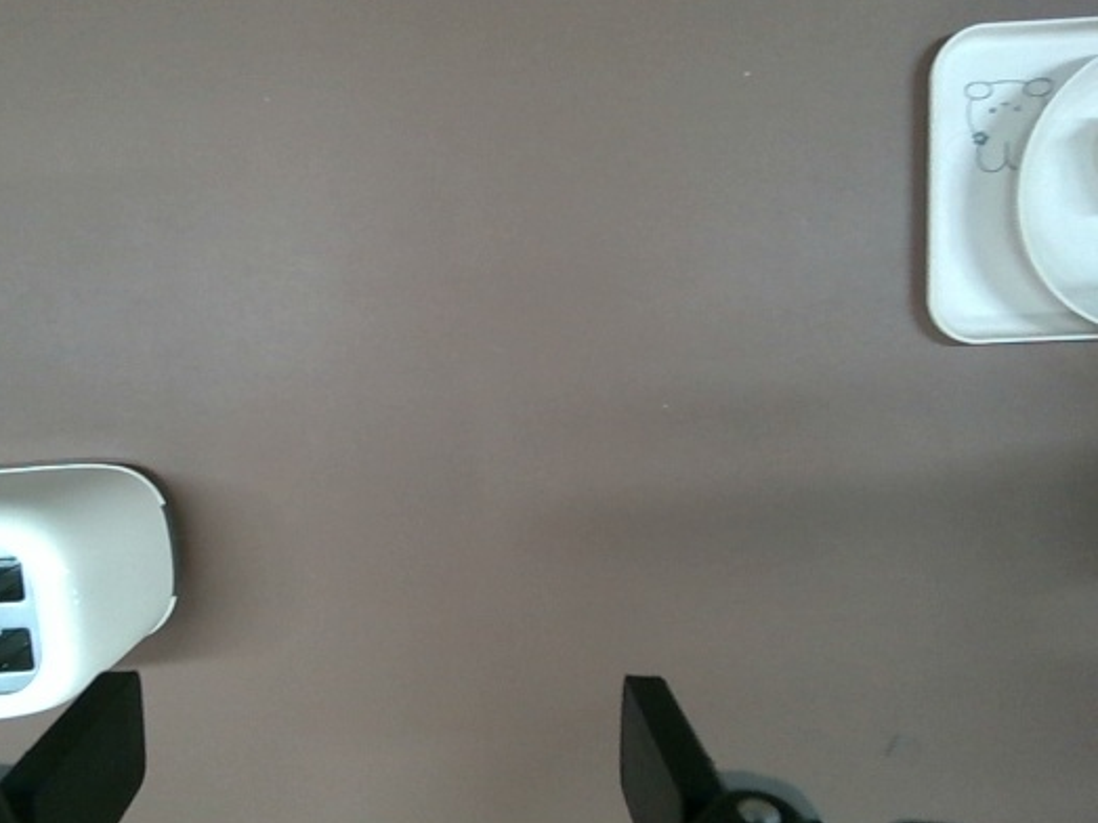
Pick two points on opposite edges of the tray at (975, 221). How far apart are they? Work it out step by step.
Real size ≈ 22.3 cm
Edges: (1012, 22), (1012, 341)
Size in the image = 341 - 22 = 319 px
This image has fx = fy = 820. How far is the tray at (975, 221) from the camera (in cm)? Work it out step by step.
Depth = focal length × real size / size in the image = 820 × 22.3 / 319 = 57.3 cm
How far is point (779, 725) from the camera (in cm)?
61.6
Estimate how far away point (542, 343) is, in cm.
59.8
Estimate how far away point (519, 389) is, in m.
0.602
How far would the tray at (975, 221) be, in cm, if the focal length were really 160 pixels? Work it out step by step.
Depth = focal length × real size / size in the image = 160 × 22.3 / 319 = 11.2 cm
